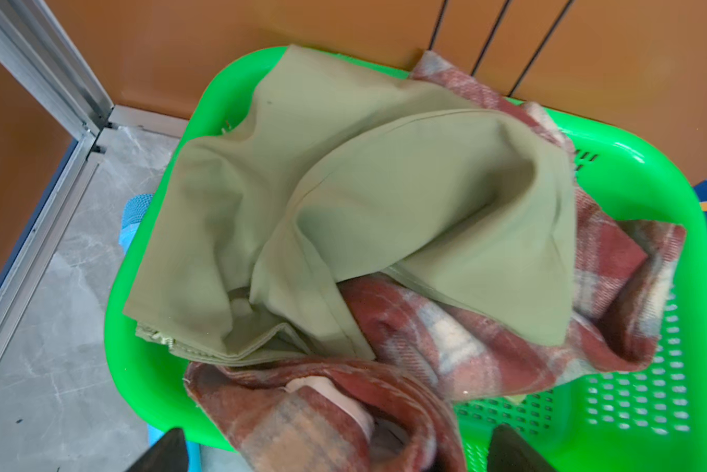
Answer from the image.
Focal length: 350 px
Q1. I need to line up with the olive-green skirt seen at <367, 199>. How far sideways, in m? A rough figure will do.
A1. right 0.02

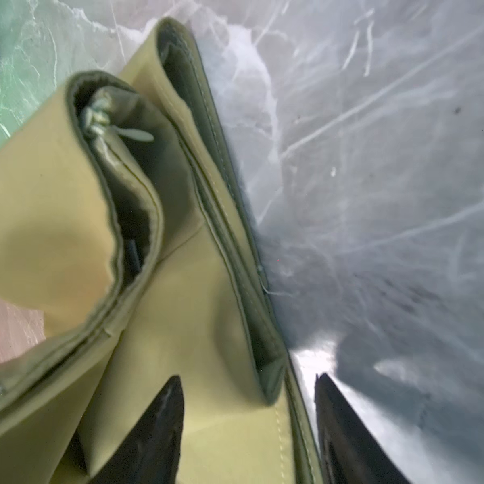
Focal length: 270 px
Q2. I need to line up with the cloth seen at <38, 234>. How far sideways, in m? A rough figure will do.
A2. left 0.09

